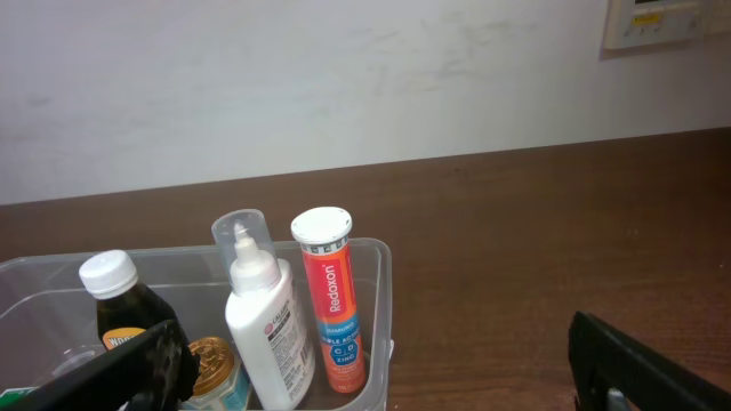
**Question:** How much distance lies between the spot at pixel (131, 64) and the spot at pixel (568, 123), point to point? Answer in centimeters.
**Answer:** 70.6 centimeters

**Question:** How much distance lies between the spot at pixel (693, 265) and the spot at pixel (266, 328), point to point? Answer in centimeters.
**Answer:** 38.0 centimeters

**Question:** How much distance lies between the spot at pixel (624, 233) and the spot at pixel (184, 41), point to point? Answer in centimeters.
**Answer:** 63.6 centimeters

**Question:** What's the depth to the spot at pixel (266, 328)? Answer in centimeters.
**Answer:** 21.6 centimeters

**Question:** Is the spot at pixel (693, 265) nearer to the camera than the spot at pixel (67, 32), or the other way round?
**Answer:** the spot at pixel (693, 265)

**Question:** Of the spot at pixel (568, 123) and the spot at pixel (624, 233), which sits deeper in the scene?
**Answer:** the spot at pixel (568, 123)

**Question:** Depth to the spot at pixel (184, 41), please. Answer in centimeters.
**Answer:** 55.9 centimeters

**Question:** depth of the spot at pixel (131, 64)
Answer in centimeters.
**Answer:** 57.7 centimeters

